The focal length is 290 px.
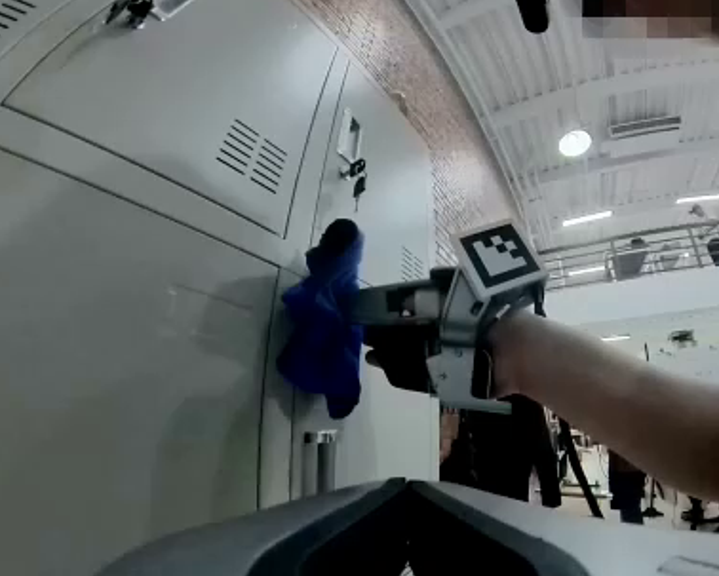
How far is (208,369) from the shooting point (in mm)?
195

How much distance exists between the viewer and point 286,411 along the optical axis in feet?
0.761

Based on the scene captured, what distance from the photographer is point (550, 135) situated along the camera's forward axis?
12.835ft

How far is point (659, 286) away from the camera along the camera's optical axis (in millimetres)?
3208

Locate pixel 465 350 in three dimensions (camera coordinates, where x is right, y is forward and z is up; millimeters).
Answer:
(82, 209, -48)

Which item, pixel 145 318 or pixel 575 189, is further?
pixel 575 189

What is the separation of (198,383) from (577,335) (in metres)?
0.292

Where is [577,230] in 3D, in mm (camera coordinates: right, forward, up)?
(4322, 4891, 1347)

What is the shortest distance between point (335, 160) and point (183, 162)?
20.4cm

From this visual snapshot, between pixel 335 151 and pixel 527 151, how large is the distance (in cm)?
523.2

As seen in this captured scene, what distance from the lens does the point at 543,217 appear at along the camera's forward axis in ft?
16.457

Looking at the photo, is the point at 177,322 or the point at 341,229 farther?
the point at 341,229

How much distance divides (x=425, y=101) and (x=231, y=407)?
2.738m

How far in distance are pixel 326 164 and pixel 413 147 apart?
1.089 feet

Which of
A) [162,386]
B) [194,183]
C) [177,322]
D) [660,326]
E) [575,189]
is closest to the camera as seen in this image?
[162,386]

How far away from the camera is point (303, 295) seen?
24.1cm

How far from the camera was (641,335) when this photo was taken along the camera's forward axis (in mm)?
3167

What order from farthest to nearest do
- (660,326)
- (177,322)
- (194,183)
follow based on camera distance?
(660,326) > (194,183) > (177,322)

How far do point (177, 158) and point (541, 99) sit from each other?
16.958 ft

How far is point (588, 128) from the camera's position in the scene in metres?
3.586

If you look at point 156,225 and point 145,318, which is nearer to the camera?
point 145,318

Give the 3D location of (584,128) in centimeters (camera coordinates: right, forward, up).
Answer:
(342.8, 360.7, 276.5)

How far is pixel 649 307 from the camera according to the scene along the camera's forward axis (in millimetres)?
3171
